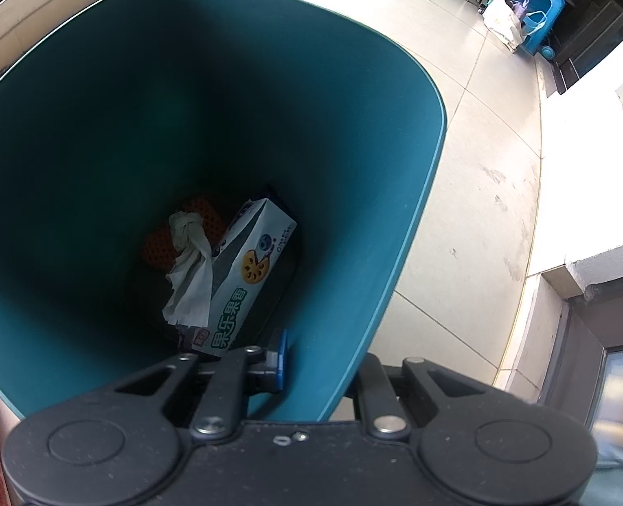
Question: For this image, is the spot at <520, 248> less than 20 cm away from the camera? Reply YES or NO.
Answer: NO

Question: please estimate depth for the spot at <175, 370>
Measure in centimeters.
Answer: 7.4 cm

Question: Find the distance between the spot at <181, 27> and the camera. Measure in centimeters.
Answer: 14.6 cm

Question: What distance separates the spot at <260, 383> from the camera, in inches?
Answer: 3.6 in

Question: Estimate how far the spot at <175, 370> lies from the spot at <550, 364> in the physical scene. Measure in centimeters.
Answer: 56.2 cm

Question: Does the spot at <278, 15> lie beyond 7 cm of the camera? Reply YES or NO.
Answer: YES

